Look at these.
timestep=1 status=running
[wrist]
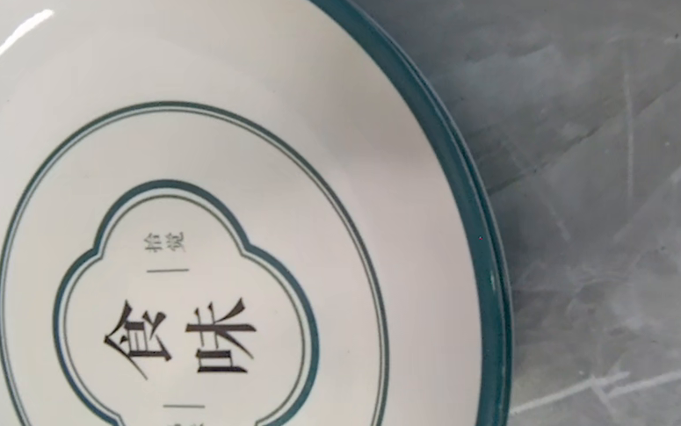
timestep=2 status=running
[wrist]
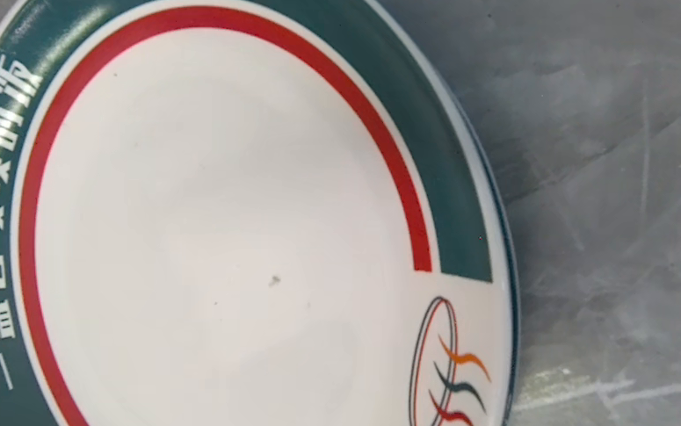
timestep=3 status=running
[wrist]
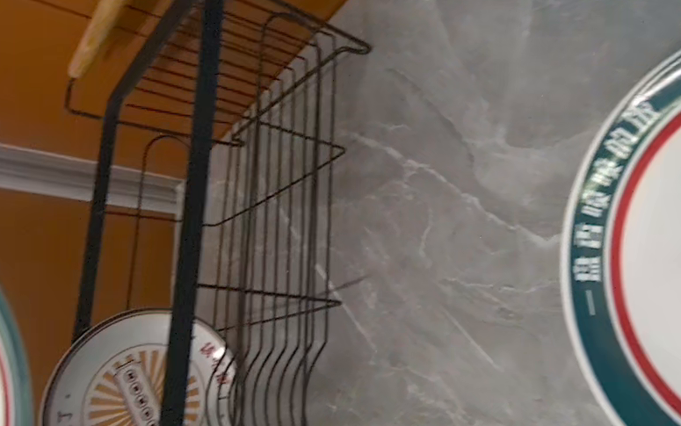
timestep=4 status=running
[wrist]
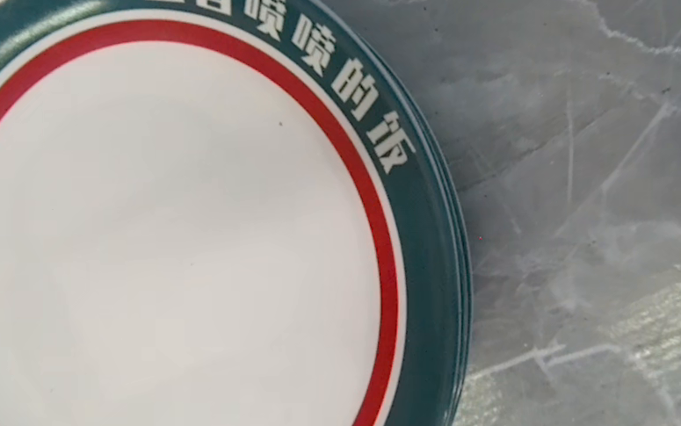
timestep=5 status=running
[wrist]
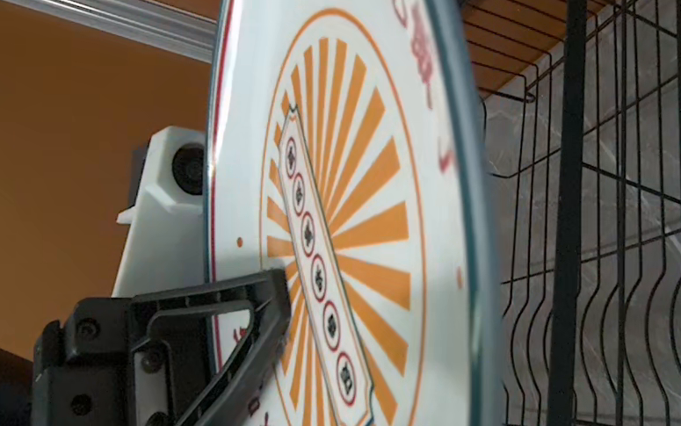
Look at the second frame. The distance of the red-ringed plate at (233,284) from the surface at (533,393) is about nine centimetres.
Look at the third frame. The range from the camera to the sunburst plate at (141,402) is sixty-two centimetres.
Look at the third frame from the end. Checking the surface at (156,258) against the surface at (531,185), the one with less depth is the surface at (531,185).
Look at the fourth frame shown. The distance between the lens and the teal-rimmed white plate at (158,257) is nineteen centimetres.
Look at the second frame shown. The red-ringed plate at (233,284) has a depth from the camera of eighteen centimetres.
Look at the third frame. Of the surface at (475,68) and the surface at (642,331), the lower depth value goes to the surface at (642,331).
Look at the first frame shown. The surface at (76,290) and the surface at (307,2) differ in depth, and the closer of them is the surface at (307,2).
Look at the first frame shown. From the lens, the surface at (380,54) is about twelve centimetres away.
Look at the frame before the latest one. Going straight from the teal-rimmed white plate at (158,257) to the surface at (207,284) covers two centimetres.
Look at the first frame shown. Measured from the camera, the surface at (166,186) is sixteen centimetres away.
